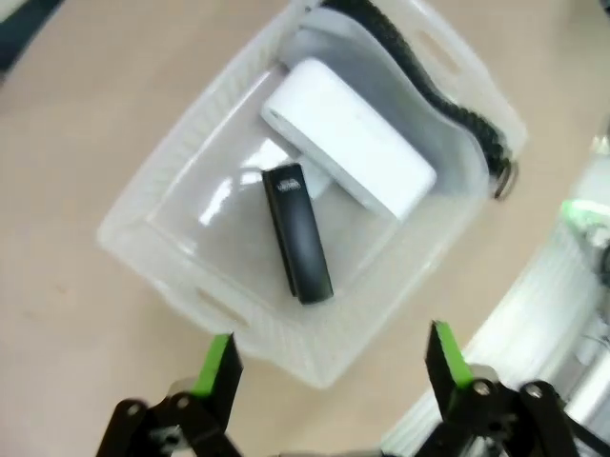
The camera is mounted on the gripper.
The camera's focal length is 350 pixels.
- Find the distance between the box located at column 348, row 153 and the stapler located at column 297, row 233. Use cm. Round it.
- 7 centimeters
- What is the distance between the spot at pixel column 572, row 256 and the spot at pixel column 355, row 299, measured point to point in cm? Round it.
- 58 centimeters
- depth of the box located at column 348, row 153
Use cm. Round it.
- 23 centimeters
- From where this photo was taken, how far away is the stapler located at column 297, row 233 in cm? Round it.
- 26 centimeters
